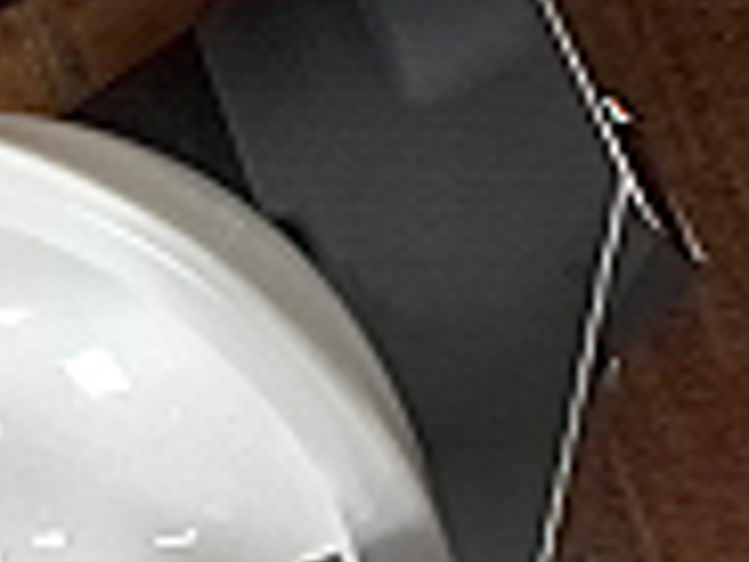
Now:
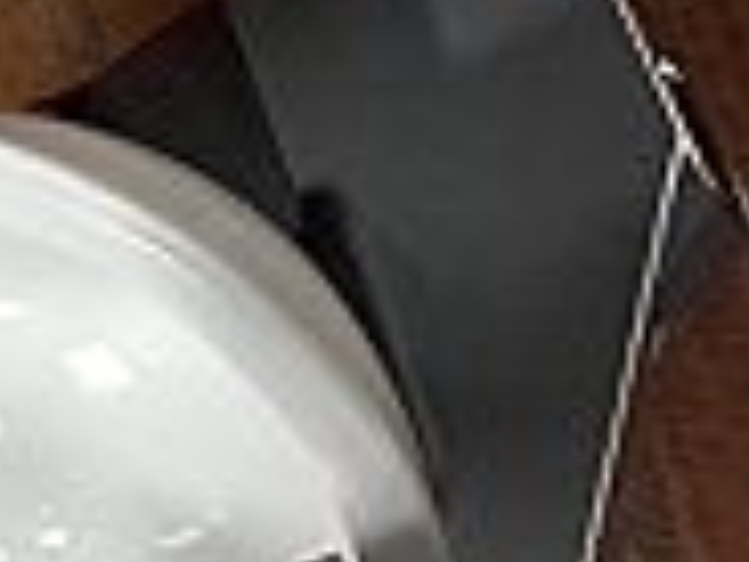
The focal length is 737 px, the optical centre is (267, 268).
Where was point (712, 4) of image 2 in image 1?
[677, 73]
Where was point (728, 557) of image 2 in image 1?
out of view
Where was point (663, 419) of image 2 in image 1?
[635, 471]
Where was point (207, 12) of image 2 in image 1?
[191, 74]
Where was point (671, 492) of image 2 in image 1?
[644, 544]
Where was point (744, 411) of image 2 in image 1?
[714, 465]
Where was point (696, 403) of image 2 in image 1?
[667, 456]
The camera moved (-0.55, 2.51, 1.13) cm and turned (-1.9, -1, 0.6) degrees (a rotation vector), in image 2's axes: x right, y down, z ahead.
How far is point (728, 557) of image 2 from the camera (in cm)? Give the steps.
Same point in image 1: out of view, so can't triangulate
Depth by eye ~ 68.9 cm
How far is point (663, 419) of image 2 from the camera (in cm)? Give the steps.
Same point in image 1: (635, 471)
Lens distortion: small
Corrected for the turn = (635, 471) rotated by (1.9, 1, -0.6) degrees = (650, 443)
Parallax in y = 443 - 419 = 24 px
Pixels from centre = 443 - 268 = 175 px
Depth = (focal length * move down - pixels from centre * move ahead) / parallax = (737 * 2.51 - 175 * 1.13) / 24 = (1849.87 - 197.75) / 24 = 1652.12 / 24 = 68.8 cm
